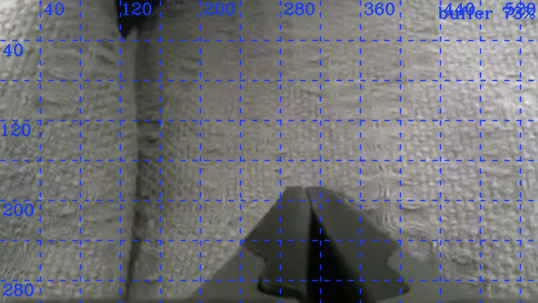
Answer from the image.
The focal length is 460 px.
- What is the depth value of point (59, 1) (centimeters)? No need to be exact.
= 11
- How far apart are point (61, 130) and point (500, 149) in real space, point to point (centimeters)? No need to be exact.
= 10
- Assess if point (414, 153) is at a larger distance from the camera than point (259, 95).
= No.
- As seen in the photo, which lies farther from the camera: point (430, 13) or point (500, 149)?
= point (430, 13)
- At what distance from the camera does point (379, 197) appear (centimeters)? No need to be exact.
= 11
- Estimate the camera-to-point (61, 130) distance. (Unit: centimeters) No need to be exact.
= 11
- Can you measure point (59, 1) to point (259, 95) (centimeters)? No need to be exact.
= 6
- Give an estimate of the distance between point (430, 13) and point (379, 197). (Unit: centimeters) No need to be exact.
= 6
